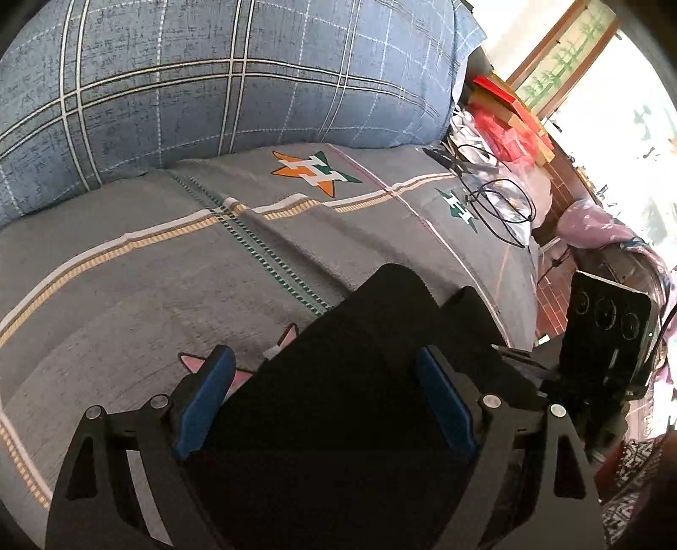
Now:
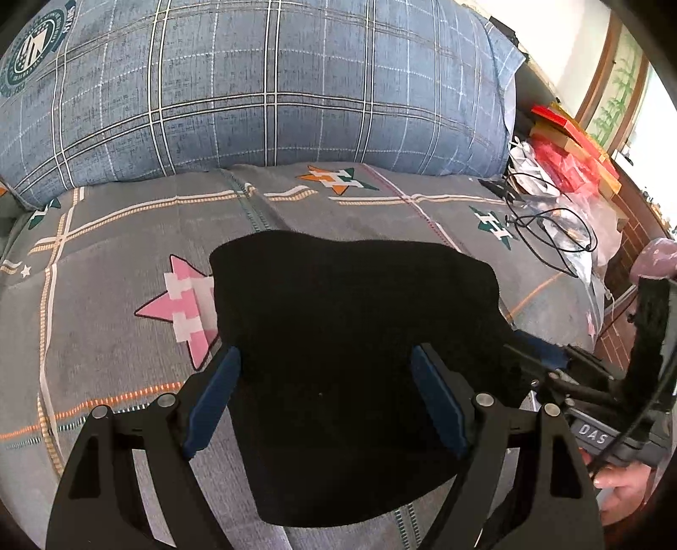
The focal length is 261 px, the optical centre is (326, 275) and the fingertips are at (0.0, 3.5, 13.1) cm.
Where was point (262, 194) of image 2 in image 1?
[254, 212]
